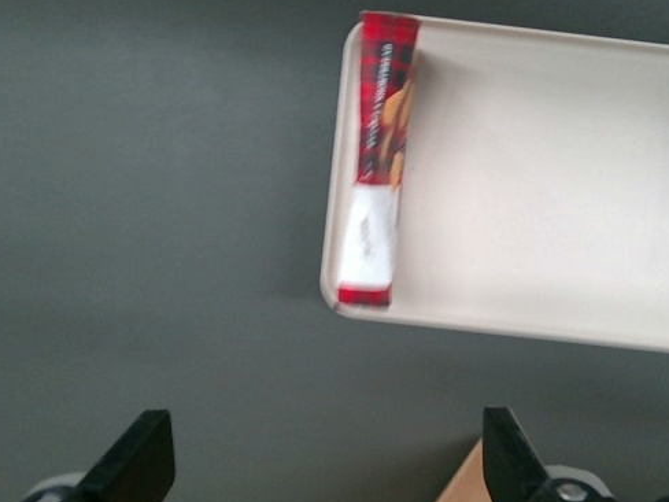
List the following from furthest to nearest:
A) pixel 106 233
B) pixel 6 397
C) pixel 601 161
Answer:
pixel 6 397, pixel 106 233, pixel 601 161

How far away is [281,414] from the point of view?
0.51 metres

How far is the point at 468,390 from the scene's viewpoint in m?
0.50

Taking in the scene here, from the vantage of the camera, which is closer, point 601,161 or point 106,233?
point 601,161

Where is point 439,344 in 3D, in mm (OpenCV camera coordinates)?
(98, 87, 492)

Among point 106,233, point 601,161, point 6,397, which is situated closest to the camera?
point 601,161

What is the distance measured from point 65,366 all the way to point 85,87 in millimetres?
263

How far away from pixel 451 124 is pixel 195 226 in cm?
24.8

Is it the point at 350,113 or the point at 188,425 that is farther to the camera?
the point at 188,425

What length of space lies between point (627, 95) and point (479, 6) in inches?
5.91

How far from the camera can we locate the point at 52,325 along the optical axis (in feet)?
1.70

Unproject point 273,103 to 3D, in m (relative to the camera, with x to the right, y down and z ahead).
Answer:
(-0.053, -0.130, 0.470)

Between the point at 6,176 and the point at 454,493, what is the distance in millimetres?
504

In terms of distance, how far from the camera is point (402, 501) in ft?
1.70

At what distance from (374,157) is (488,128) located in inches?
5.66

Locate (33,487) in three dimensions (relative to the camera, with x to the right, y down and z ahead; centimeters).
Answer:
(-29.8, 23.5, 54.6)

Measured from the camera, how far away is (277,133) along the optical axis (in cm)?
47.4

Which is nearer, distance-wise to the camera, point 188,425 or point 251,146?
point 251,146

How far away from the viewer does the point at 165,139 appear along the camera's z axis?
0.48 m

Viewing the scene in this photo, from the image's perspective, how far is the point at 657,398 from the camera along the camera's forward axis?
48.2 cm

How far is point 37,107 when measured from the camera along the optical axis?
487mm

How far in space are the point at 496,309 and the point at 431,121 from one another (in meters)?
0.18

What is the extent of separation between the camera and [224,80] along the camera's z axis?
0.47 metres
